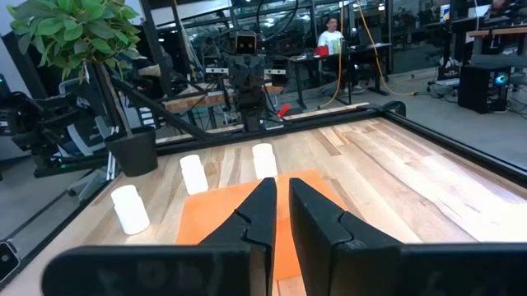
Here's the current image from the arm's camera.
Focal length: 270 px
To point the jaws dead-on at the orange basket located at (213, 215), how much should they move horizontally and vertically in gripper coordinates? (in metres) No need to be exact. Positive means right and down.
(-0.08, 0.15)

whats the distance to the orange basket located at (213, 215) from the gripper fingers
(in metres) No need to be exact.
0.26

